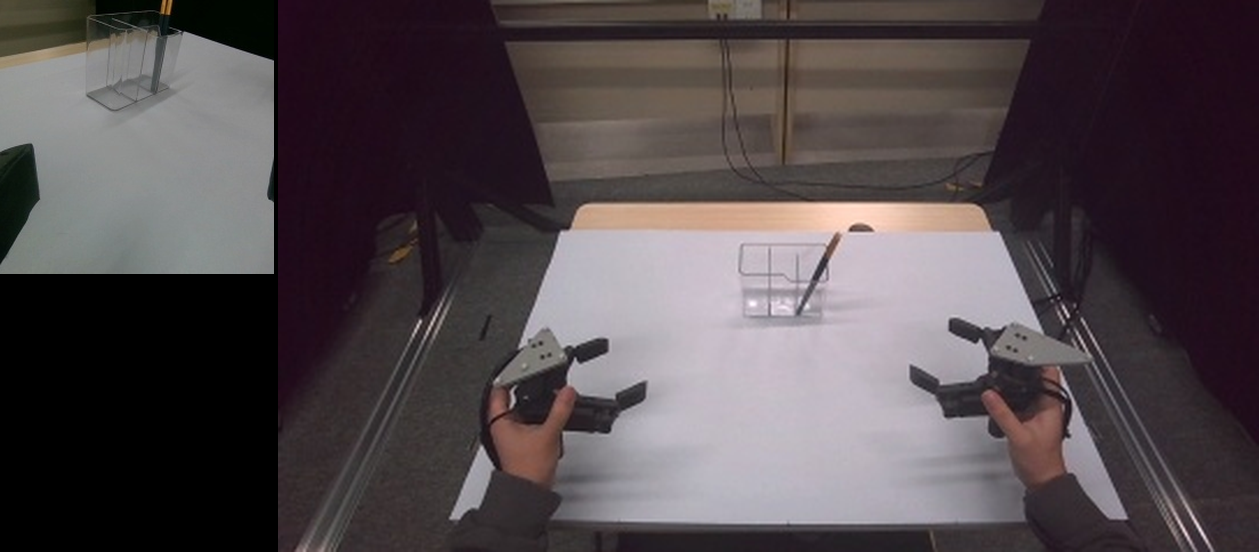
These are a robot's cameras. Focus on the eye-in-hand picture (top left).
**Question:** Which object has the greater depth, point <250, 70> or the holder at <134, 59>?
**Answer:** Point <250, 70> is deeper.

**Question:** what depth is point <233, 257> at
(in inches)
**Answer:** Somewhere near 7.2 in.

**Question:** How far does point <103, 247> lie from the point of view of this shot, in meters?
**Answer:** Depth: 0.174 m.

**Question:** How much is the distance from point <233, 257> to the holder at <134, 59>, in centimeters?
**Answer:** I get 22.1 cm.

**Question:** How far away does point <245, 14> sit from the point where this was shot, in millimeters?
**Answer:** Point <245, 14> sits about 856 mm away.

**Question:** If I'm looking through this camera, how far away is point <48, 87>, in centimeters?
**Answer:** About 34.4 cm from the camera.

